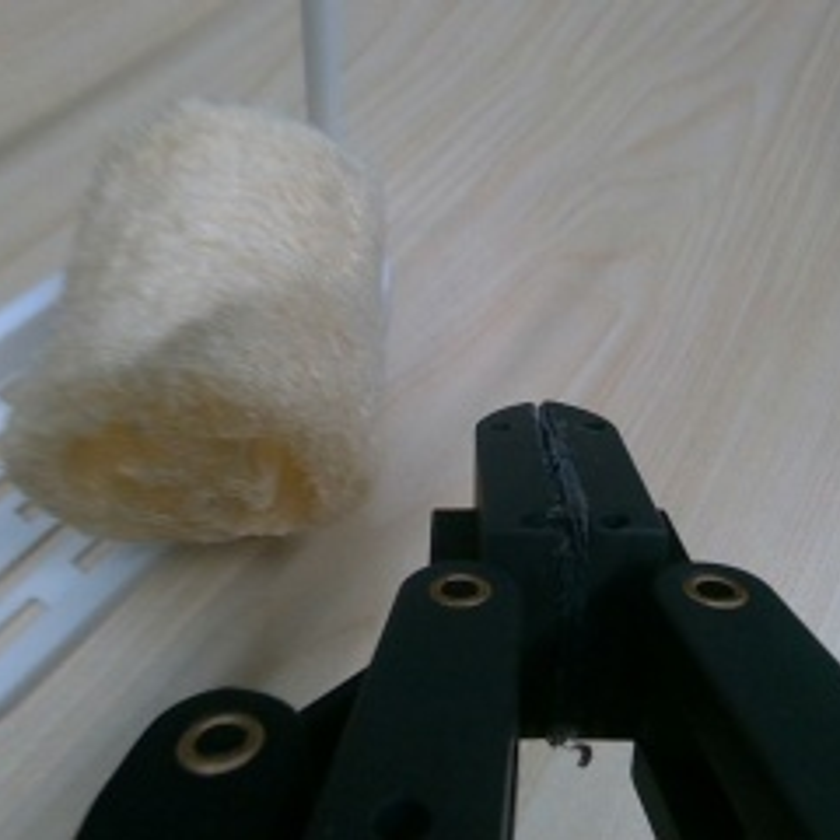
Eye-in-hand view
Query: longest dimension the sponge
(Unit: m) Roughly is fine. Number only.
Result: 0.08
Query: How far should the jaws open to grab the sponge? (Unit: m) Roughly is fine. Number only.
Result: 0.06
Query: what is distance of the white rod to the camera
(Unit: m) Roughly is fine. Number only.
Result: 0.17
